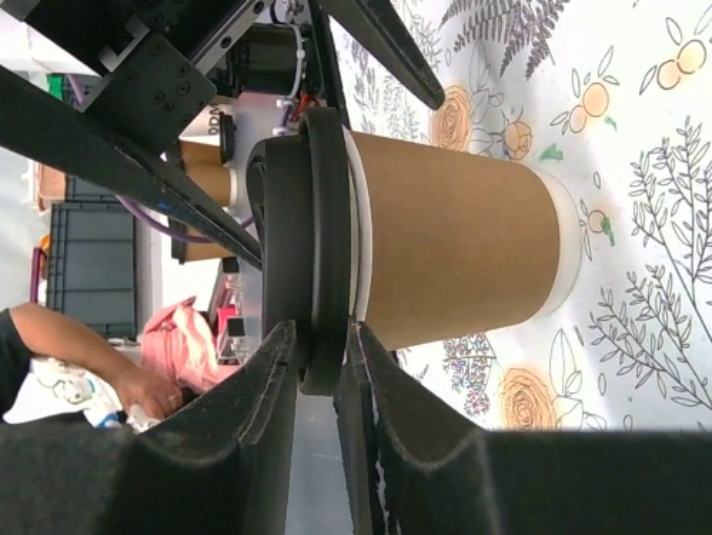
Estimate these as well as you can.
Between the spot at pixel (357, 210) and the spot at pixel (607, 136), the one more in the foreground is the spot at pixel (357, 210).
Between the spot at pixel (627, 278) and the spot at pixel (49, 400), the one more in the foreground is the spot at pixel (627, 278).
The spot at pixel (595, 111) has a depth from the camera of 20.2 centimetres.
